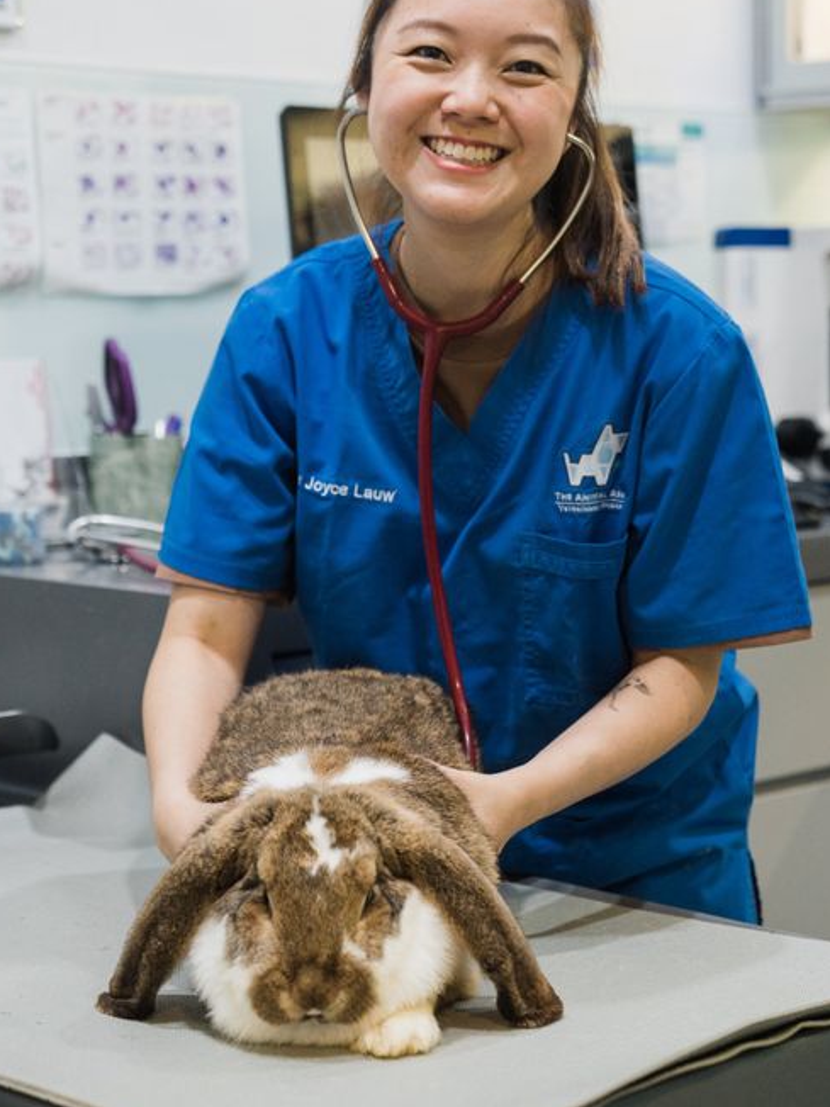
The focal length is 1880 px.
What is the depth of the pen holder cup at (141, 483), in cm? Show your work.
Endpoints: (89, 461), (180, 461)
True size ≈ 10.2 cm
Size in the image = 180 - 89 = 91 px
Distance from the camera = focal length × true size / size in the image = 1880 × 10.2 / 91 = 210.7 cm
